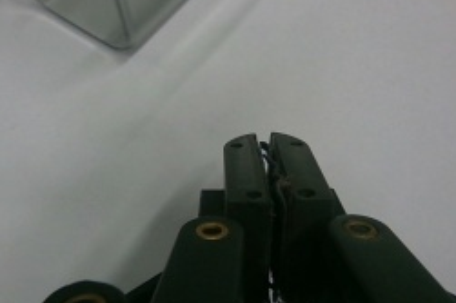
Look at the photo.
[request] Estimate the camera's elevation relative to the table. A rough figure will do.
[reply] The camera is at 0.13 m.
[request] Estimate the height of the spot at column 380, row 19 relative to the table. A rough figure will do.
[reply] Its height is 0.00 m.
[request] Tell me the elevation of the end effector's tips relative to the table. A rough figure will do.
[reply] The drop is 0.02 m.
